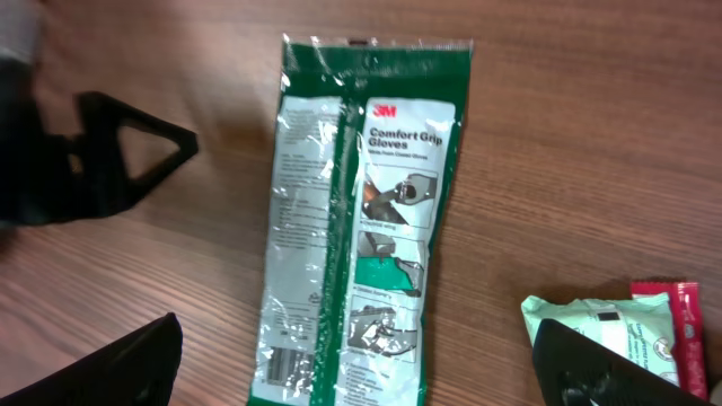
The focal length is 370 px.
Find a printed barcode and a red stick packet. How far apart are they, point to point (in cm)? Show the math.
Printed barcode: at (289, 371), depth ≈ 28.1 cm
Red stick packet: at (688, 351), depth ≈ 21.0 cm
Difference in the image plane ≈ 24.9 cm
Depth difference = 28.1 − 21.0 = 7.1 cm
Total distance = √(difference in the image plane² + depth difference²) = √(24.9² + 7.1²) = 25.9 cm
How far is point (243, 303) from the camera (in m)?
0.310
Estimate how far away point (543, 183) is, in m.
0.241
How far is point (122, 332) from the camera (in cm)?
35.1
